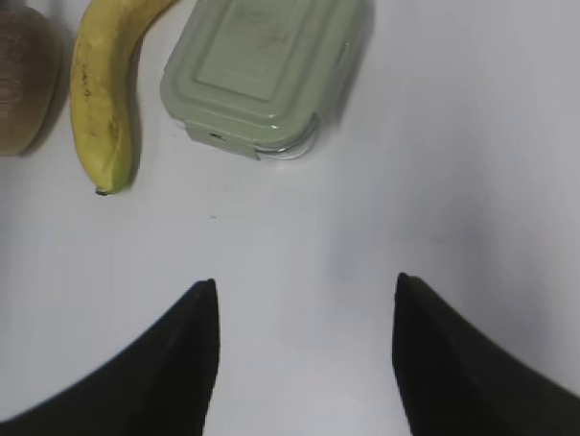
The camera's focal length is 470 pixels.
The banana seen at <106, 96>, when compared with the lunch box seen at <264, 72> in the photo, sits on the left.
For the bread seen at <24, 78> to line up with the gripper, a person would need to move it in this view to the right.
